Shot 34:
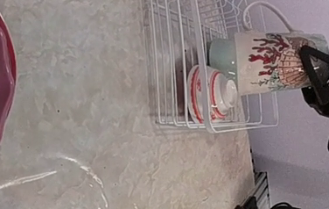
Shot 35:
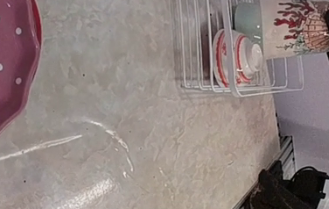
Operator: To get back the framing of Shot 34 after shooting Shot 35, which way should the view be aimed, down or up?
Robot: up
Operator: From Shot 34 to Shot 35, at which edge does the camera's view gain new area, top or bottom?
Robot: bottom
